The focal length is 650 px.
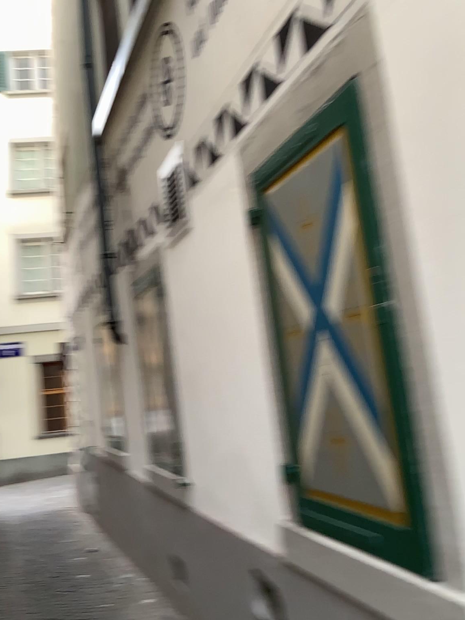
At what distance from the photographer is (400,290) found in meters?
1.92

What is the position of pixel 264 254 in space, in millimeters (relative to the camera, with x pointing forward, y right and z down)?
(2863, 139, -246)

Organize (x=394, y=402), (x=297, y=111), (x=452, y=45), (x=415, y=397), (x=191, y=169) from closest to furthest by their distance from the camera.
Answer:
(x=452, y=45) < (x=415, y=397) < (x=394, y=402) < (x=297, y=111) < (x=191, y=169)

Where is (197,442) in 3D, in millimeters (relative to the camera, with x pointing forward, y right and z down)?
(4184, -226, 847)

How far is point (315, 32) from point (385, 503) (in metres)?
1.61

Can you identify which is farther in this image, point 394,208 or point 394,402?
point 394,402

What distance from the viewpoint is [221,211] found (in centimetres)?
332

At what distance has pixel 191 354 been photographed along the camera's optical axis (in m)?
4.16

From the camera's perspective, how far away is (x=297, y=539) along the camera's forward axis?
2.73m

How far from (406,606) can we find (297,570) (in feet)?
2.71

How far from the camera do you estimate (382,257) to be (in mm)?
1996

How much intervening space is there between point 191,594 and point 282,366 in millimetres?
2416

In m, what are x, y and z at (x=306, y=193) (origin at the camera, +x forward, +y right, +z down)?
(2.43, 0.28, -0.44)

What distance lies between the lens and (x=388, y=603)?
2099 mm

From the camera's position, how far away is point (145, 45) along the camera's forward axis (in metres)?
4.52

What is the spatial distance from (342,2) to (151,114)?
2.73m

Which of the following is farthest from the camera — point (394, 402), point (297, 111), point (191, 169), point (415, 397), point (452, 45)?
point (191, 169)

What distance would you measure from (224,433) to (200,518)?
88 centimetres

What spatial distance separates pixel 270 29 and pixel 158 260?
8.01ft

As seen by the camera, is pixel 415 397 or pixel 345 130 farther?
pixel 345 130

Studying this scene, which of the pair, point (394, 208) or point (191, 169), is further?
point (191, 169)

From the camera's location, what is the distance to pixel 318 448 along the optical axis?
2511 millimetres

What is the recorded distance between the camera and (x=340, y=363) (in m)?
2.30
